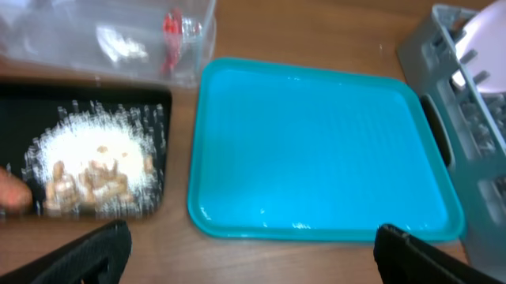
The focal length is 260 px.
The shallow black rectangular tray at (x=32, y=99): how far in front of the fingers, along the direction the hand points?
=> 28.8cm
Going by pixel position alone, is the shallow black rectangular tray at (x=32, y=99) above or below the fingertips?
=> above
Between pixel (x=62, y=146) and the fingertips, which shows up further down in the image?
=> the fingertips
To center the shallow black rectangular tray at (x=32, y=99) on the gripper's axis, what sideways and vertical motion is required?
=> left by 32.2cm; down by 3.4cm
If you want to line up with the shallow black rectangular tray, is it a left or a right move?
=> left
